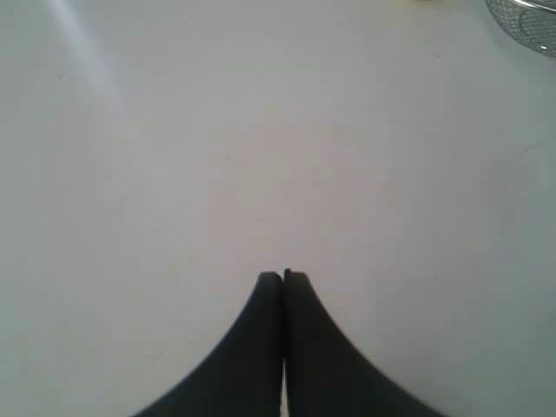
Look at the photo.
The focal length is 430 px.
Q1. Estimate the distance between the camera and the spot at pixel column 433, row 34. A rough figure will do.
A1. ~40 centimeters.

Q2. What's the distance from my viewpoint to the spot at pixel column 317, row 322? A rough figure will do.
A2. ~9 centimeters.

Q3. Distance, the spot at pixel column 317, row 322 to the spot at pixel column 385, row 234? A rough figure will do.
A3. ~18 centimeters.

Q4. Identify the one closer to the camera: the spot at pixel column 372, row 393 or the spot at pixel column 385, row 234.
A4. The spot at pixel column 372, row 393.

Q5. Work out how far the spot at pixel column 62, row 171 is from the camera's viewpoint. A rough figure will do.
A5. ~34 centimeters.

